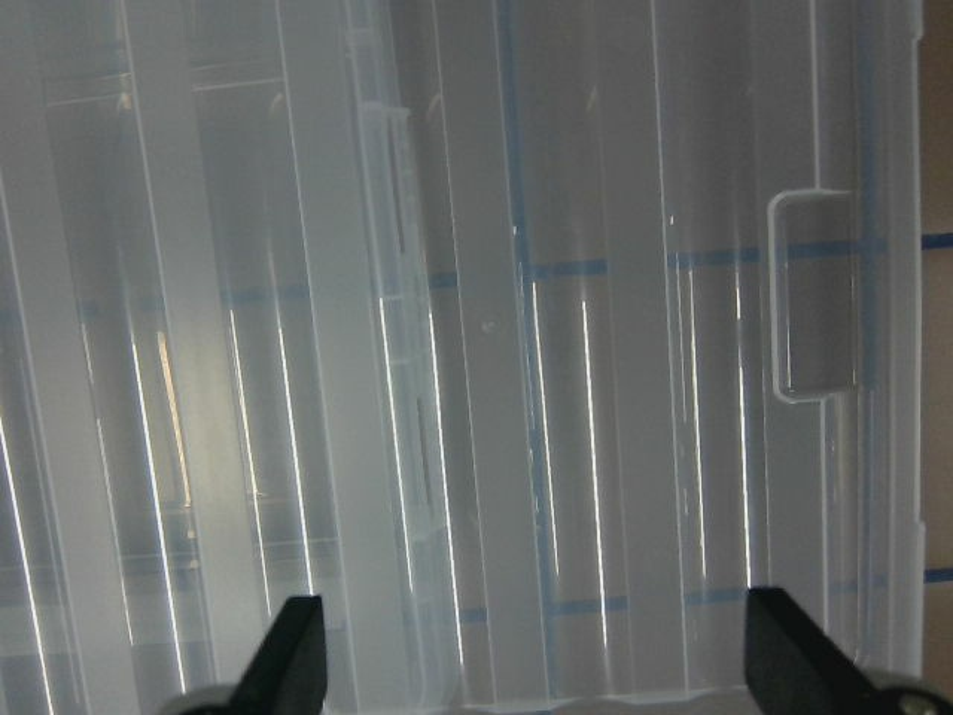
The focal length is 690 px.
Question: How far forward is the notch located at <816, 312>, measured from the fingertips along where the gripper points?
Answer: 31.7 cm

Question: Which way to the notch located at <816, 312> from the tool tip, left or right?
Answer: right

